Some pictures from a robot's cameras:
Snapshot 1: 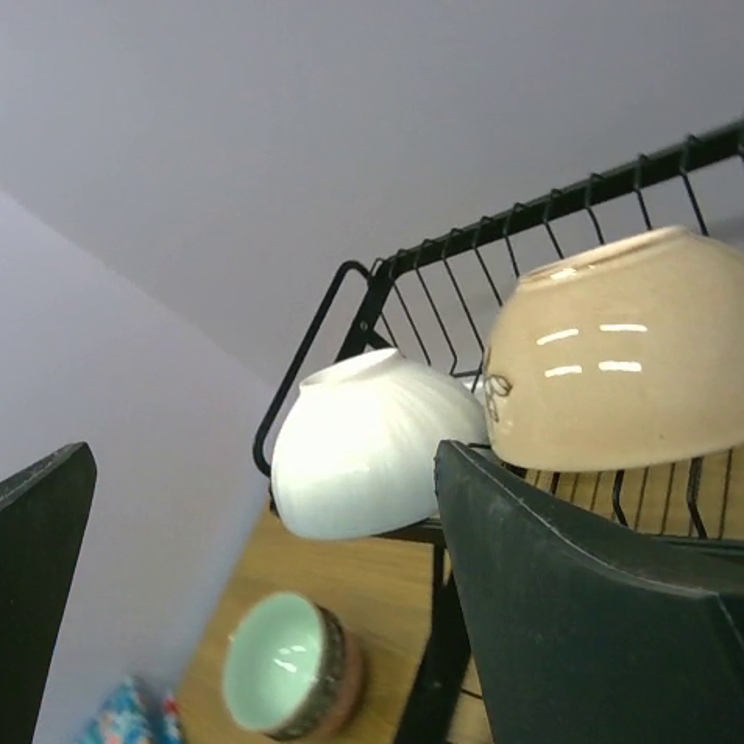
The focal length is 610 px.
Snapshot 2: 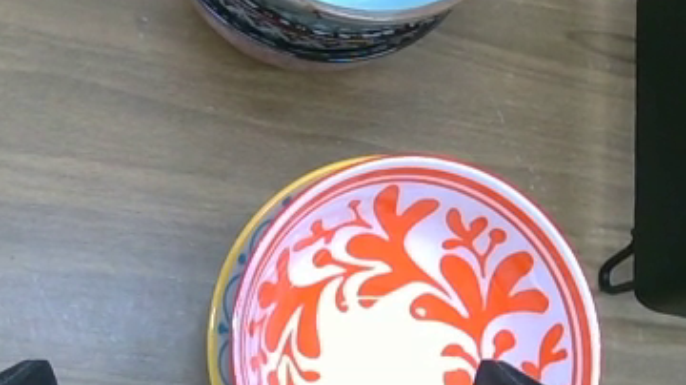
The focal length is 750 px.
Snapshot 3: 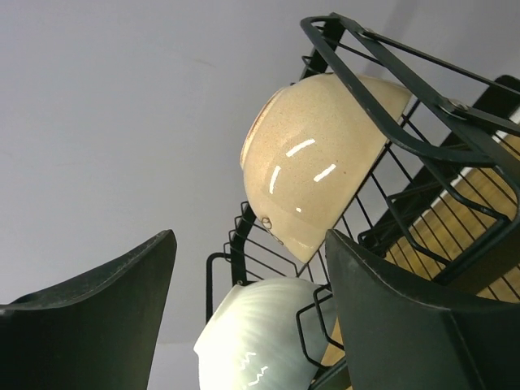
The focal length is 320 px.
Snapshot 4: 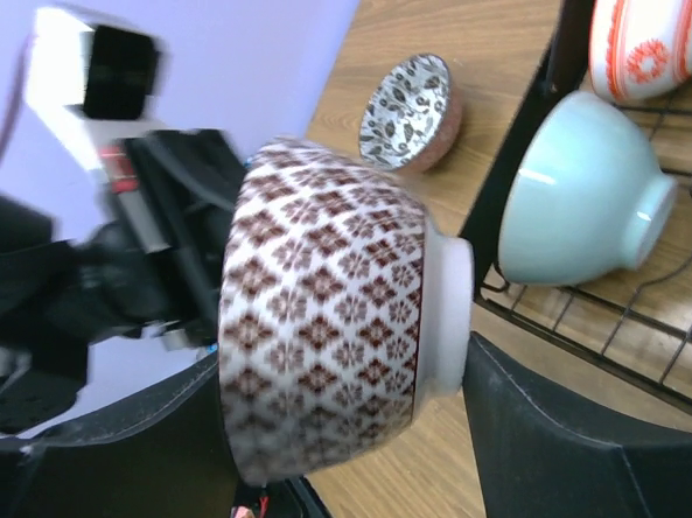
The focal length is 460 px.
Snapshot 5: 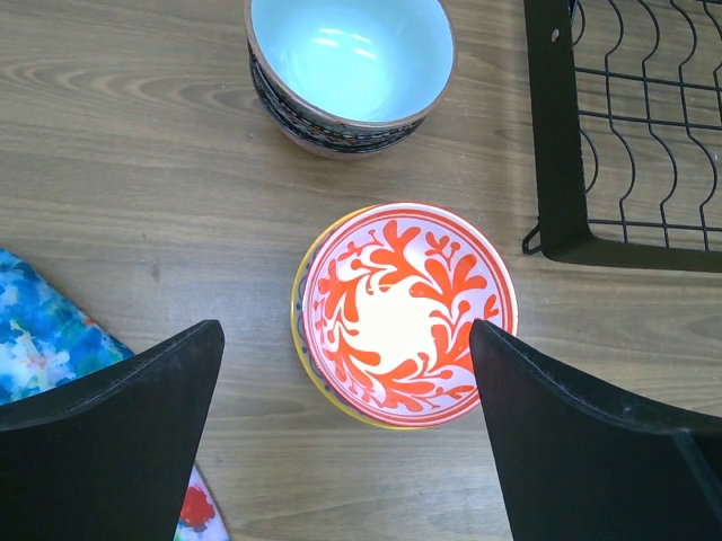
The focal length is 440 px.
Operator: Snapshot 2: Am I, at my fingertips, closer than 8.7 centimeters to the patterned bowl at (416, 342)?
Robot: nope
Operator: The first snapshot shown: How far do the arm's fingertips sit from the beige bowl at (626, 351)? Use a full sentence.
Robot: The straight-line distance between the gripper tips and the beige bowl at (626, 351) is 12.9 centimeters.
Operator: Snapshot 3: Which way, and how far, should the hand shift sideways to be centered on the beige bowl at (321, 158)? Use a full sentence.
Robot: Relative to the jaws, the side-to-side position of the beige bowl at (321, 158) is 3.3 centimeters to the right.
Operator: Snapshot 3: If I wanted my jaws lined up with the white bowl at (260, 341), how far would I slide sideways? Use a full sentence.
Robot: The sideways correction needed to align the end effector with the white bowl at (260, 341) is 0.5 centimeters to the right.
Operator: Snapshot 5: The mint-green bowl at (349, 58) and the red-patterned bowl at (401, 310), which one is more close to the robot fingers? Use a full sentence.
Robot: The fingertips lie closer to one of the mint-green bowl at (349, 58) and the red-patterned bowl at (401, 310): the red-patterned bowl.
